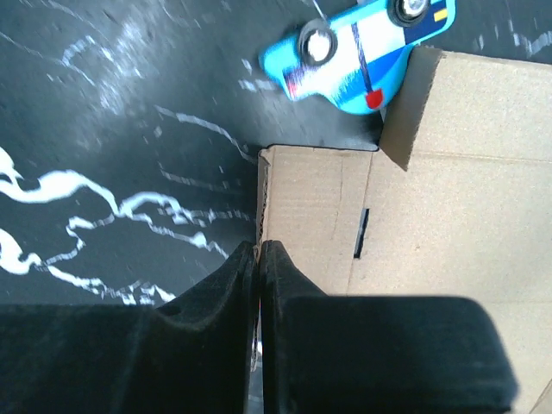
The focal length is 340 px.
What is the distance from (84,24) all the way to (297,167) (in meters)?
0.11

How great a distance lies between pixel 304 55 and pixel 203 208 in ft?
0.28

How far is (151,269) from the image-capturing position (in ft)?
0.59

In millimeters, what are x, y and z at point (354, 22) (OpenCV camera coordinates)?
(33, -79, 142)

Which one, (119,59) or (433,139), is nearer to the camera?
(119,59)

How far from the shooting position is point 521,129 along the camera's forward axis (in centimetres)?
16.9

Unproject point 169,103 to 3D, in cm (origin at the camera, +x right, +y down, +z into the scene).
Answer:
(-4.7, -4.7, 14.9)

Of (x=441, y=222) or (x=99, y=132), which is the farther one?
(x=441, y=222)

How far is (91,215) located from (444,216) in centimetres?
18.3

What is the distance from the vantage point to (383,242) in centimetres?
18.7

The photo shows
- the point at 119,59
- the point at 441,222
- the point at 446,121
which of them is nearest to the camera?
the point at 119,59

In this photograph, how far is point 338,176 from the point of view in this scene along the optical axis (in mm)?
169

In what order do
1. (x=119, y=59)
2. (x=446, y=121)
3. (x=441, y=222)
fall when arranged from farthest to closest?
1. (x=441, y=222)
2. (x=446, y=121)
3. (x=119, y=59)

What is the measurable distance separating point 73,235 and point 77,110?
6.1cm

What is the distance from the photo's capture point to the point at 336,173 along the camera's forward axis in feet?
0.55

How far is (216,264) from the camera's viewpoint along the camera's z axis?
0.598 feet

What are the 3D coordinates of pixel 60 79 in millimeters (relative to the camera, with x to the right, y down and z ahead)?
(-90, -54, 140)

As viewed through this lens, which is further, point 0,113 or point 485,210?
point 485,210

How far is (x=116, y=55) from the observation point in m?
0.14

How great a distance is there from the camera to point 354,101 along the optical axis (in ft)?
0.51

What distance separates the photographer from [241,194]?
0.556 ft

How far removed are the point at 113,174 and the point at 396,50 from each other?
0.14 m

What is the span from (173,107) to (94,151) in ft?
0.14
